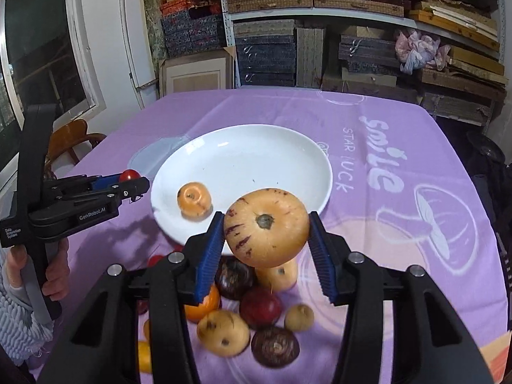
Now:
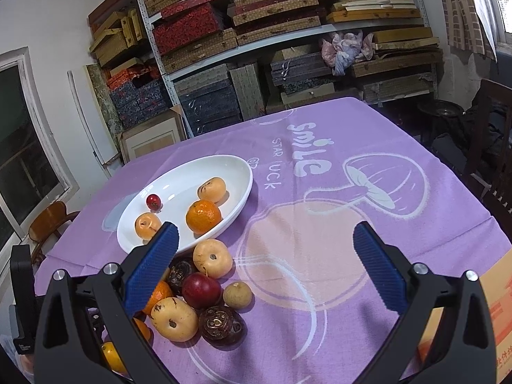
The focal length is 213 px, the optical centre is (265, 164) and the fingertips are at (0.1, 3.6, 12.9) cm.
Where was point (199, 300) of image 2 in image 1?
[261, 323]
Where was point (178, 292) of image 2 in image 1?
[226, 295]
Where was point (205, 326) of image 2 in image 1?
[261, 348]
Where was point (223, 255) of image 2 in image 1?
[291, 270]
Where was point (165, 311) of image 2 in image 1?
[221, 330]
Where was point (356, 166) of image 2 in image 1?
[425, 196]
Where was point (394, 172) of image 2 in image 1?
[455, 218]
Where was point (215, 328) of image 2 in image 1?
[273, 353]
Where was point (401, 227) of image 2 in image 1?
[449, 280]
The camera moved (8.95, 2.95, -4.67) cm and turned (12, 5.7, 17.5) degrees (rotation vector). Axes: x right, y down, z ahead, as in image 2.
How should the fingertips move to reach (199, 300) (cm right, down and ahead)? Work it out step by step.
In image 1: (261, 323)
Lens distortion: too large to triangulate
Depth: about 16.1 cm
Right of the camera: about -6.1 cm
Down from the camera: about 12.6 cm
From the fingertips = (right, down, depth) - fingertips = (-6.1, 12.6, 16.1) - (0.1, 3.6, 12.9) = (-6.2, 9.0, 3.2) cm
Is that point where the fingertips would close? no
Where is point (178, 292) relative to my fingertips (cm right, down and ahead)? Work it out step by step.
In image 1: (226, 295)
Lens distortion: large, but it mostly cancels out here
With the camera's turn undone = (226, 295) rotated by (-12, -5.7, -17.5) degrees = (252, 380)
Disparity in y = 380 - 292 = 88 px
Pixels from centre = 380 - 164 = 216 px
Depth = (focal length * move down - pixels from centre * move ahead) / disparity = (213 * 2.95 - 216 * (-4.67)) / 88 = (628.35 - (-1008.72)) / 88 = 1637.07 / 88 = 18.6 cm
Right of the camera: about -9.4 cm
Down from the camera: about 13.7 cm
From the fingertips = (right, down, depth) - fingertips = (-9.4, 13.7, 18.6) - (0.1, 3.6, 12.9) = (-9.5, 10.1, 5.7) cm
Is that point where the fingertips would close? no
